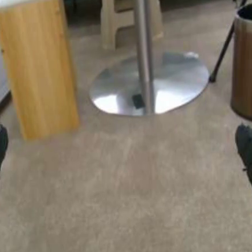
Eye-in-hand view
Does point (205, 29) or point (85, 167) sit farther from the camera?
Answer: point (205, 29)
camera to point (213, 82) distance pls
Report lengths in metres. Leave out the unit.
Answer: 1.21
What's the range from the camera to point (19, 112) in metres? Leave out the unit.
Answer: 1.05
